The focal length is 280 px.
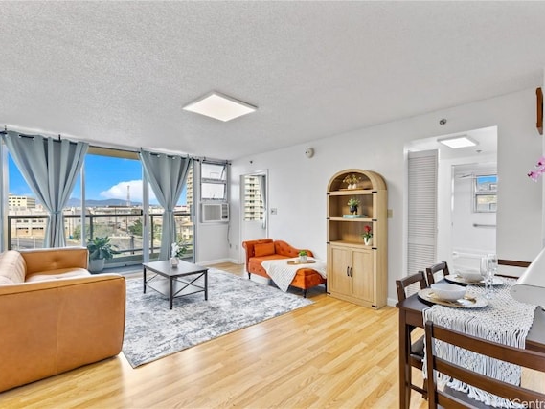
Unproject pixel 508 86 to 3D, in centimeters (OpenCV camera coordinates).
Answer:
(228, -114, 267)

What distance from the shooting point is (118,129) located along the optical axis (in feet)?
13.4

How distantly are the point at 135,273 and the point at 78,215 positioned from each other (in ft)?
4.79

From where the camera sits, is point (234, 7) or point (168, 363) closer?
point (234, 7)

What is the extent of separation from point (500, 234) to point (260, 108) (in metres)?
2.90

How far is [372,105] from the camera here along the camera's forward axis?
3159 mm

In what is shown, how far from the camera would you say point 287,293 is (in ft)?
13.6

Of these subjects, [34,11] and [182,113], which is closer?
[34,11]

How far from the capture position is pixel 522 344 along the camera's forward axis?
115 cm

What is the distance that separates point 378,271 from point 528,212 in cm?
163

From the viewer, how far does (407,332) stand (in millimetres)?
1542

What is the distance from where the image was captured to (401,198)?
3664 millimetres

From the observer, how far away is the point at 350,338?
277 cm

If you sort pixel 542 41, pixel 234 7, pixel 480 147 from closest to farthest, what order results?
pixel 234 7 < pixel 542 41 < pixel 480 147

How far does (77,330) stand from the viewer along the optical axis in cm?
219

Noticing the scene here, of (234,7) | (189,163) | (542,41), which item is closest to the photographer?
(234,7)

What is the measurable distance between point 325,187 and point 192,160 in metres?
3.14

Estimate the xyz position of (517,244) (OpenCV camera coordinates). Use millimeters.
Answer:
(2448, 401, 2764)

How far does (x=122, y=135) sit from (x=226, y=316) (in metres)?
3.26

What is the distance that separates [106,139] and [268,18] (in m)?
4.08

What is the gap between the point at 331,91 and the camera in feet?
9.10

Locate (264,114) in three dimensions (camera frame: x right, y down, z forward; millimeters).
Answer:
(-98, -1125, 3447)
